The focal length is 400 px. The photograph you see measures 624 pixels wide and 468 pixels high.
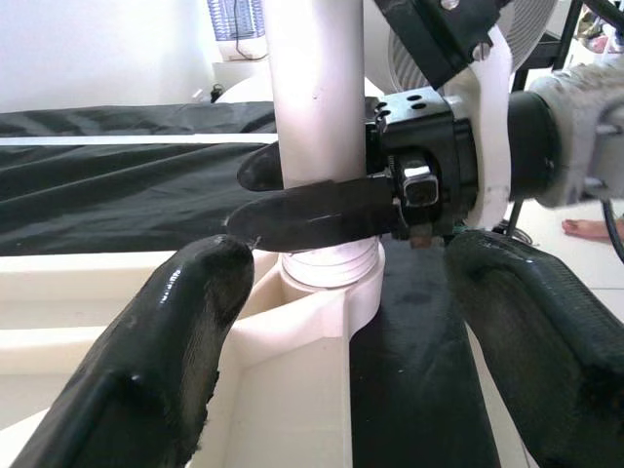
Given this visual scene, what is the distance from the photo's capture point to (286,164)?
16.7 centimetres

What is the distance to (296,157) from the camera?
0.525 feet

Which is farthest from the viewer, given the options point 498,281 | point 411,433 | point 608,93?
point 411,433

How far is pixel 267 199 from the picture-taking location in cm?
16.0

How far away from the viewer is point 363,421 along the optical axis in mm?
203

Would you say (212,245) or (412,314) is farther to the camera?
(412,314)

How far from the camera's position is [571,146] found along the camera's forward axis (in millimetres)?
144

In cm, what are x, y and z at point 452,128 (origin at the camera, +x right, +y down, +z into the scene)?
(5.0, -3.9, 14.3)

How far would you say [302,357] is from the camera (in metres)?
0.22

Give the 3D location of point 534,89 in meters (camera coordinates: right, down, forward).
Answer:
(0.087, -0.057, 0.154)

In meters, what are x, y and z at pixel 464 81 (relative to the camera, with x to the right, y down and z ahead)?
(0.052, -0.053, 0.136)

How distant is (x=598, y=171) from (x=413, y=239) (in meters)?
0.07

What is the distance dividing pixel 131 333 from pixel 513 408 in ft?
0.23

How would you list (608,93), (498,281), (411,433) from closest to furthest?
(498,281) → (608,93) → (411,433)

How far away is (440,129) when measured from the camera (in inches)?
5.65

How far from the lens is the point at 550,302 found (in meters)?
0.06

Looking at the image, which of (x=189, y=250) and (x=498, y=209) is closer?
(x=189, y=250)

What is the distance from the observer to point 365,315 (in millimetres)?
240

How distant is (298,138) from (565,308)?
11.6 cm

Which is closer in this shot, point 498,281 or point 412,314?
point 498,281

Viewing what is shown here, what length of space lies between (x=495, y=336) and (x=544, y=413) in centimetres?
1.7

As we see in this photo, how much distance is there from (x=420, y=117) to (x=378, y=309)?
0.15m

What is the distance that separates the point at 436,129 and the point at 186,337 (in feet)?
0.38
